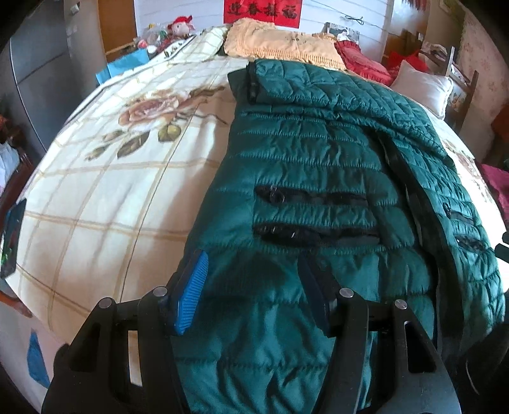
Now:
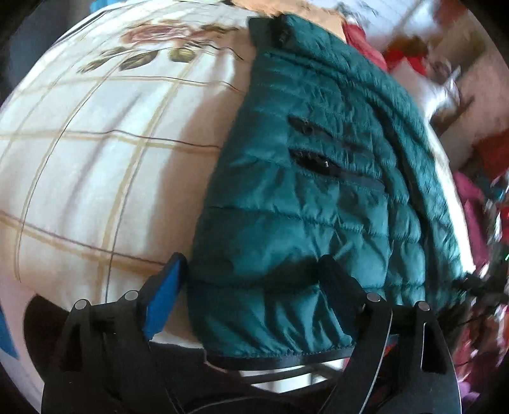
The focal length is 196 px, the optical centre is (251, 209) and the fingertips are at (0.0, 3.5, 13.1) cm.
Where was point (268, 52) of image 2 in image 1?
[244, 111]
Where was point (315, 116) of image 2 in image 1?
[290, 176]
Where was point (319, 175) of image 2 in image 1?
[287, 249]
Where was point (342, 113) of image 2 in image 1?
[326, 159]
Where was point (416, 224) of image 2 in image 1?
[421, 272]
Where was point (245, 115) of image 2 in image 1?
[209, 198]
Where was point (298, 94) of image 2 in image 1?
[271, 154]
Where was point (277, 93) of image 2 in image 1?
[247, 161]
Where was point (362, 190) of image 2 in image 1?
[341, 255]
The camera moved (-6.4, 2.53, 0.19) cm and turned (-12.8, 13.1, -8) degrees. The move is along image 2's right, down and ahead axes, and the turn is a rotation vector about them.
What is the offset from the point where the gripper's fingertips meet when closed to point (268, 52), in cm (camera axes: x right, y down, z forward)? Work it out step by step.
Same point in image 1: (244, 111)
Lens distortion: too large to triangulate
Estimated depth: about 20.8 cm
Right of the camera: about 2.4 cm
Down from the camera: about -21.9 cm
Offset = (right, down, depth) - fingertips = (2.4, -21.9, 20.8) - (0.0, 3.5, 13.1) = (2.4, -25.4, 7.7) cm
Between the fingers? no
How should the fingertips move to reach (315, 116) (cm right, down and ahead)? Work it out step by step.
Same point in image 1: (290, 176)
Lens distortion: too large to triangulate
Estimated depth: about 17.8 cm
Right of the camera: about 6.7 cm
Down from the camera: about -9.6 cm
Offset = (right, down, depth) - fingertips = (6.7, -9.6, 17.8) - (0.0, 3.5, 13.1) = (6.7, -13.1, 4.7) cm
Between the fingers? no
